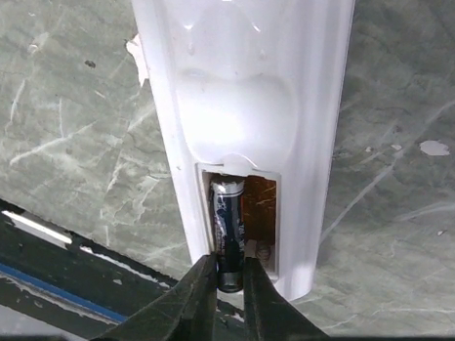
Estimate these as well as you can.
(1) Distance the end effector must still advance to draw even with the battery at pixel (225,186)?
Solution: 0.007 m
